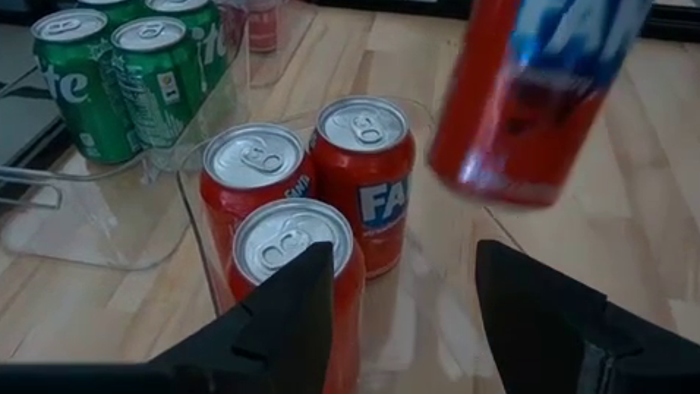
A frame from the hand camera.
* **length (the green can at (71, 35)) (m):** 0.130
